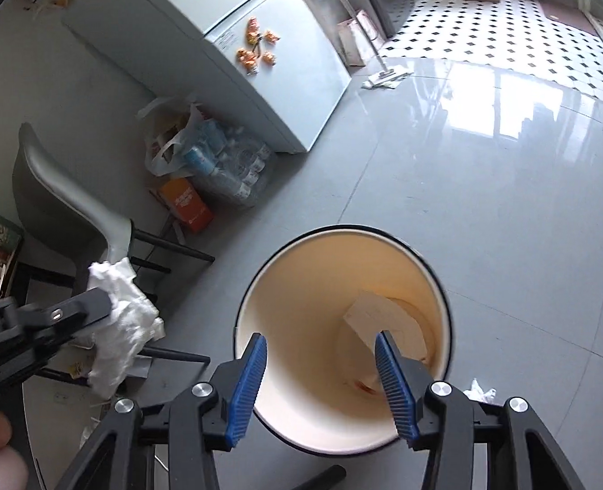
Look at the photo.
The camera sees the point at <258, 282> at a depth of 317 mm.
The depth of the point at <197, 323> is 930 mm.
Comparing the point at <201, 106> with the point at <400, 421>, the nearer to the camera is the point at <400, 421>.
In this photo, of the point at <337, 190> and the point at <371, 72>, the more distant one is the point at <371, 72>.
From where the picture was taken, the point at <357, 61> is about 1050 mm away.
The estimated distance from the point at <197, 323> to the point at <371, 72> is 1254 mm.
